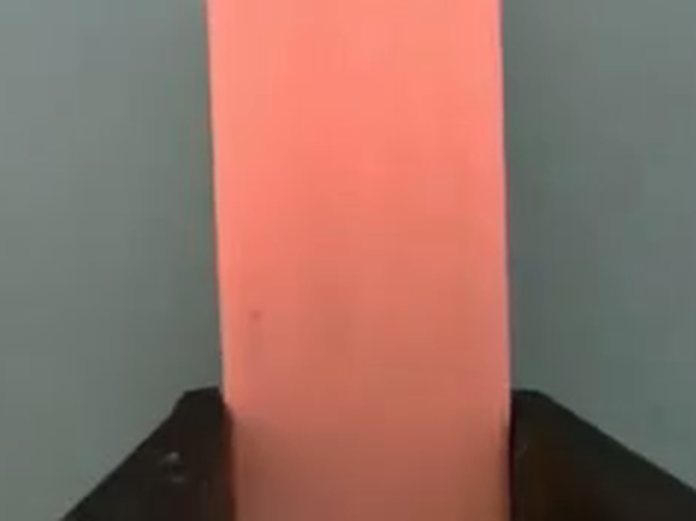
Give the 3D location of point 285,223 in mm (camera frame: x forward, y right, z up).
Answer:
(92, -6, 4)

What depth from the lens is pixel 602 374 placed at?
11.5cm

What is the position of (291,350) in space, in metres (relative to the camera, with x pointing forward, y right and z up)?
(0.092, -0.006, -0.009)

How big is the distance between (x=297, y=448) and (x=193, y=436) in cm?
1.0

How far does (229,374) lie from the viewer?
0.304 ft

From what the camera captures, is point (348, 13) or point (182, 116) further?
point (182, 116)

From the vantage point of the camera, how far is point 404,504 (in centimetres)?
9.4

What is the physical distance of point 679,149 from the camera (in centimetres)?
11.4

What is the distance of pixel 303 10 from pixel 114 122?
3.2 cm

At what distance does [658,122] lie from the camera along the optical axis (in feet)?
0.37

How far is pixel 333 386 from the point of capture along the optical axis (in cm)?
9.3

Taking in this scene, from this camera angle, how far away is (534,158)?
113mm

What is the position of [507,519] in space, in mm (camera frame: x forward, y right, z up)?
(96, 16, -26)

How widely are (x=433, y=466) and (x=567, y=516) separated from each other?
0.050 feet

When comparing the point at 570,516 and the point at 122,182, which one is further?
the point at 122,182

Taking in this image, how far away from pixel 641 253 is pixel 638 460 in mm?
34

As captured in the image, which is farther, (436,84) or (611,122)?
(611,122)

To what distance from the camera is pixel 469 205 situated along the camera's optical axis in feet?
0.30

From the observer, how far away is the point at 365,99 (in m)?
0.09
